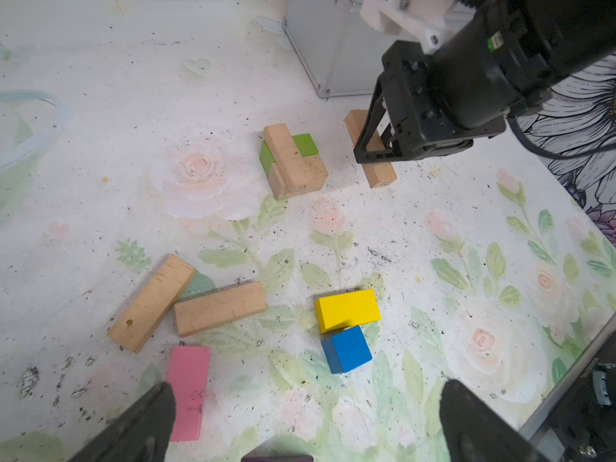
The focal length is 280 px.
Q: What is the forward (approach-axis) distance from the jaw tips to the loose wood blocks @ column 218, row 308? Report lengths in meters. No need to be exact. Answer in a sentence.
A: The approach depth from the fingertips to the loose wood blocks @ column 218, row 308 is about 0.13 m.
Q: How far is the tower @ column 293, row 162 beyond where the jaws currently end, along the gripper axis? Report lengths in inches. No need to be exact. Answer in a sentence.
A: Ignoring sideways offset, the tower @ column 293, row 162 is ahead of the fingertips along the tool axis by 9 in.
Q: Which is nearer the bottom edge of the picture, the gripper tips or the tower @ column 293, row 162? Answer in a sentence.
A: The gripper tips are nearer the bottom of the picture than the tower @ column 293, row 162.
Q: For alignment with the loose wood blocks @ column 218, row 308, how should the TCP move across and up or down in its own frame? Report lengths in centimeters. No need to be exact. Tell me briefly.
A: Move 8 cm left and 7 cm down.
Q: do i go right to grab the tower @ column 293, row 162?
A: No.
